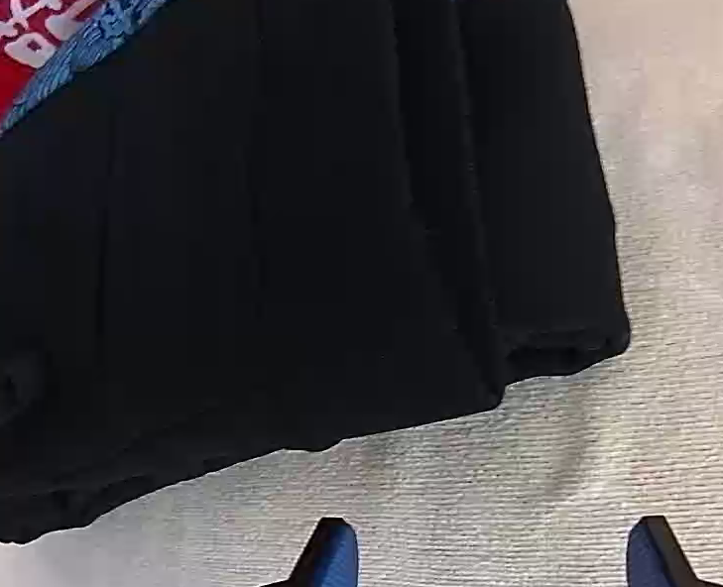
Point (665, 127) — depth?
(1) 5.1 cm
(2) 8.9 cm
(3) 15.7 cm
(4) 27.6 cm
(3) 15.7 cm
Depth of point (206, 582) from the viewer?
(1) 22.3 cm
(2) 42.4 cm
(1) 22.3 cm
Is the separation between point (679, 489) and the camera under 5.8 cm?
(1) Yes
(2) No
(2) No
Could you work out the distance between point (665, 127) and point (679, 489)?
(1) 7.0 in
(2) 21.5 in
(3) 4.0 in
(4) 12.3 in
(3) 4.0 in
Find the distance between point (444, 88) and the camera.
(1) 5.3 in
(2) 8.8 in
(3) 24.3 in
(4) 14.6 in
(1) 5.3 in
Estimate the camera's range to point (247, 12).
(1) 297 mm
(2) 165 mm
(2) 165 mm
